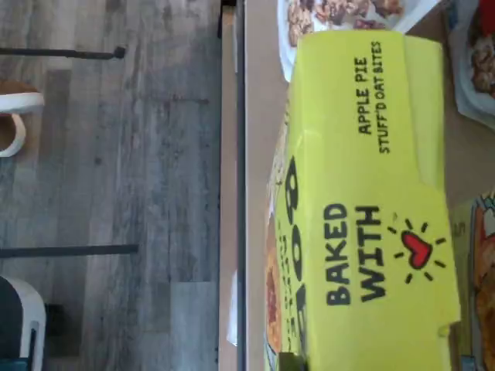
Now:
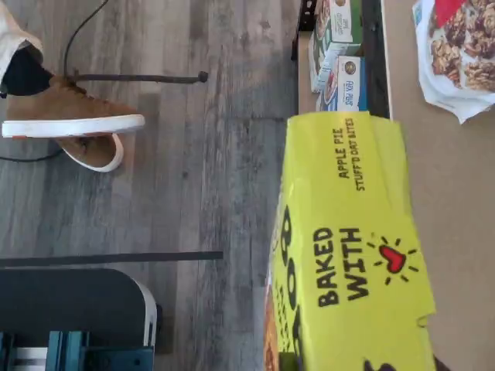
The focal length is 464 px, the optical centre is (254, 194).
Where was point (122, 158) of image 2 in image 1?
[24, 142]
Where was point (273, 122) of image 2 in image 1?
[196, 104]
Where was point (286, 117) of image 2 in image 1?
[211, 99]
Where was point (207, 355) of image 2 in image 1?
[118, 356]
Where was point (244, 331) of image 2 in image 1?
[158, 330]
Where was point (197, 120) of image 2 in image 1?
[113, 101]
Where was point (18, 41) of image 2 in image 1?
out of view
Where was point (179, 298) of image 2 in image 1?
[88, 296]
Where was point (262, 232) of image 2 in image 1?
[182, 223]
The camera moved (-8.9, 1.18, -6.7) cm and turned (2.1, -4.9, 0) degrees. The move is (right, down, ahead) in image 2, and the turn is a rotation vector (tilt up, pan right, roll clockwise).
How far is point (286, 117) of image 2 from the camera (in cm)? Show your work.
Same point in image 1: (211, 99)
Lens distortion: small
Without the rotation = (211, 99) rotated by (-2.1, 4.9, 0) degrees = (251, 117)
Shift in x = 251 − 286 = -35 px
Pixels from centre = 251 − 254 = -3 px
Depth = (focal length × move right − pixels from centre × move ahead) ÷ shift = (464 × (-8.9) − (-3) × (-6.7)) ÷ (-35) = (-4129.6 − 20.1) ÷ (-35) = -4149.7 ÷ (-35) = 118.6 cm
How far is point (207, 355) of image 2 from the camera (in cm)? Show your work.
Same point in image 1: (118, 356)
Lens distortion: small
Without the rotation = (118, 356) rotated by (-2.1, 4.9, 0) degrees = (159, 372)
Shift in x = 159 − 207 = -48 px
Pixels from centre = 159 − 254 = -95 px
Depth = (focal length × move right − pixels from centre × move ahead) ÷ shift = (464 × (-8.9) − (-95) × (-6.7)) ÷ (-48) = (-4129.6 − 636.5) ÷ (-48) = -4766.1 ÷ (-48) = 99.3 cm
